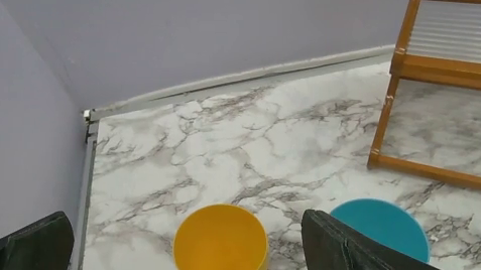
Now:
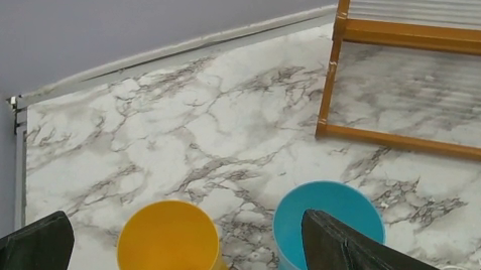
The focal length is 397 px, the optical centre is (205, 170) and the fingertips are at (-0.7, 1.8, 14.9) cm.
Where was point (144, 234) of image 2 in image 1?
[195, 237]
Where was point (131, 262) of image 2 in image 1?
[181, 262]
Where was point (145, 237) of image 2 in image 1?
[198, 237]
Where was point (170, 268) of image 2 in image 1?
out of view
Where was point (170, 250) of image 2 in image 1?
[219, 254]
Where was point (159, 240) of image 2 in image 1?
[210, 242]
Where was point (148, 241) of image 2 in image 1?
[200, 241]
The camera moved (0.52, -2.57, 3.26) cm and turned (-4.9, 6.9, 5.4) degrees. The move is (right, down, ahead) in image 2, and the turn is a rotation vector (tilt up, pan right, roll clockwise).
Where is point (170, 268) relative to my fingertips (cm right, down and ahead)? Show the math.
Same point in image 1: out of view, so can't triangulate
Depth by eye ≈ 39.8 cm
Right of the camera = (x - centre x) × depth / focal length = (170 - 205) × 39.8 / 397 = -3.5 cm
Down from the camera = (y - centre y) × depth / focal length = (268 - 170) × 39.8 / 397 = 9.8 cm
From the fingertips = (right, down, depth) - fingertips = (-3.5, 9.8, 39.8) - (-0.7, 1.8, 14.9) = (-2.8, 8.0, 24.9) cm
Between the fingers? no
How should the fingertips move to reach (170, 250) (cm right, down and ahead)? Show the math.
Same point in image 1: (219, 254)
Lens distortion: small
Corrected for the turn = (219, 254) rotated by (4.9, -6.9, -5.4) degrees = (177, 220)
Disparity in y = 220 - 250 = -30 px
Pixels from centre = 220 - 170 = 50 px
Depth = (focal length × move down - pixels from centre × move ahead) / disparity = (397 × (-2.57) - 50 × 3.26) / (-30) = (-1020.29 - 163) / (-30) = -1183.29 / (-30) = 39.4 cm
Right of the camera = (x - centre x) × depth / focal length = (170 - 205) × 39.4 / 397 = -3.5 cm
Down from the camera = (y - centre y) × depth / focal length = (250 - 170) × 39.4 / 397 = 7.9 cm
From the fingertips = (right, down, depth) - fingertips = (-3.5, 7.9, 39.4) - (-0.7, 1.8, 14.9) = (-2.8, 6.1, 24.5) cm
Between the fingers? no
